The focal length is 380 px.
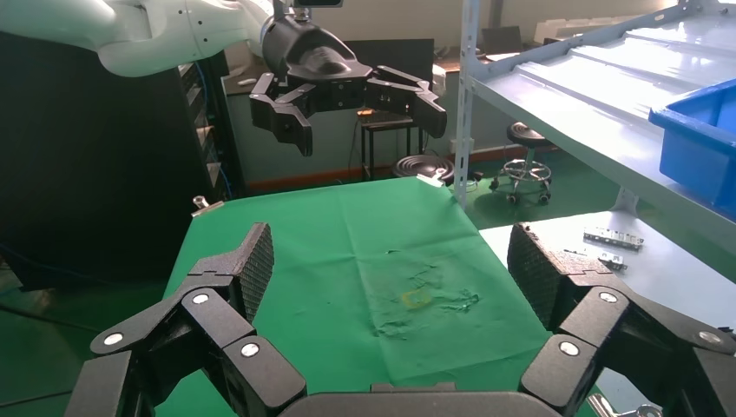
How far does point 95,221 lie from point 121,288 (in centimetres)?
38.8

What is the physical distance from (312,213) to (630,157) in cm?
55.9

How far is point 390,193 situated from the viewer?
829 millimetres

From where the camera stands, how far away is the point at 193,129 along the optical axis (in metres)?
1.46

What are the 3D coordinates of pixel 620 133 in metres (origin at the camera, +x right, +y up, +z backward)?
(0.278, 0.088, -0.418)

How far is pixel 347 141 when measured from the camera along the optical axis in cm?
239.2

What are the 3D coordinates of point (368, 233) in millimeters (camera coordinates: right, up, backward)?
(-4, -38, -709)

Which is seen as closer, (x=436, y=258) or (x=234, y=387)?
(x=234, y=387)

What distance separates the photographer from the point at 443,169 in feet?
5.28

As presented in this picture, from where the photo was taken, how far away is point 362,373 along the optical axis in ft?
1.52

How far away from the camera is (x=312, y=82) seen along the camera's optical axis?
0.949ft

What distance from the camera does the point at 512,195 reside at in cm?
202.5

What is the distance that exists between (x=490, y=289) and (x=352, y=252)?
0.24 meters

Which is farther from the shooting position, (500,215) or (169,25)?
(500,215)

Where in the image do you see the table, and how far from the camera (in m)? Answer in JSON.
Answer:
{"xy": [374, 234], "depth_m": 0.705}

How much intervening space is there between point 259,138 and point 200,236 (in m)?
1.66

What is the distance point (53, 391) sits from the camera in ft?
4.44

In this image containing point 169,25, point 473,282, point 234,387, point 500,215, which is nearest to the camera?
point 234,387
